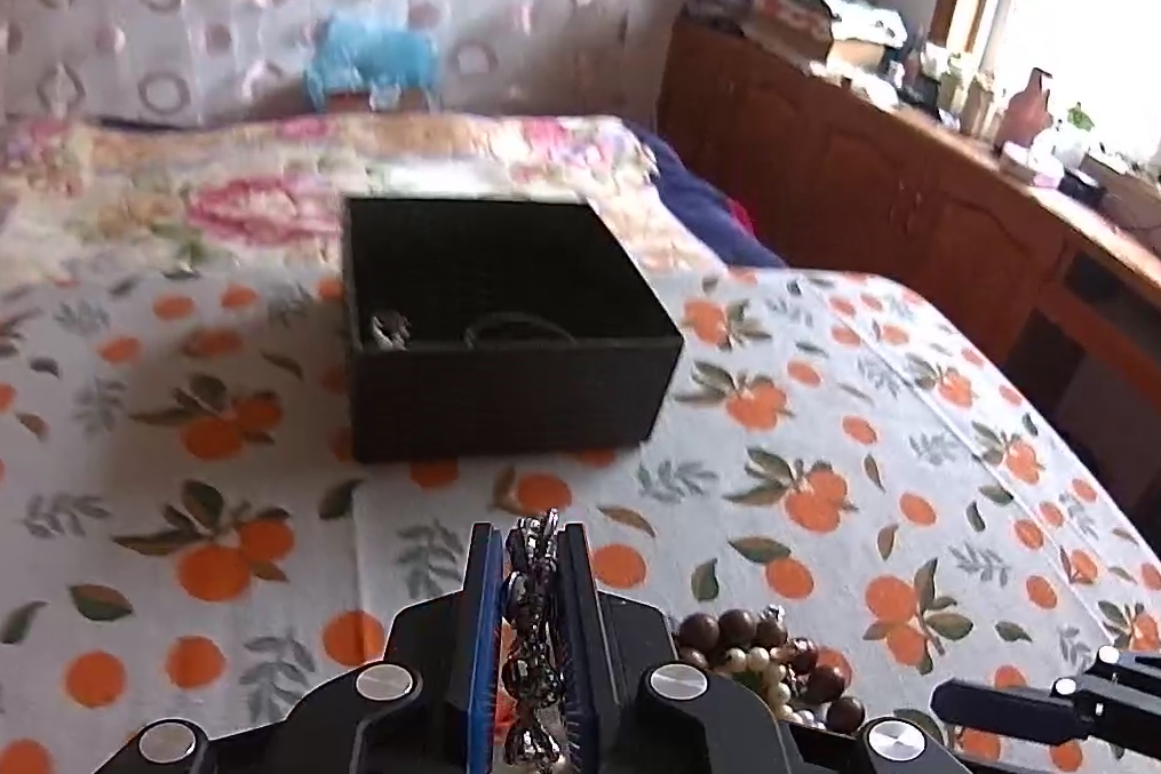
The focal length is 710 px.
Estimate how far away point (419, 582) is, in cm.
23.1
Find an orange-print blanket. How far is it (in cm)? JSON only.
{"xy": [102, 509], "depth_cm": 22.6}
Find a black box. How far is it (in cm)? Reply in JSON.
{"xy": [508, 384], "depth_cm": 26.0}
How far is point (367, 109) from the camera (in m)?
1.76
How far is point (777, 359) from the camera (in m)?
0.38
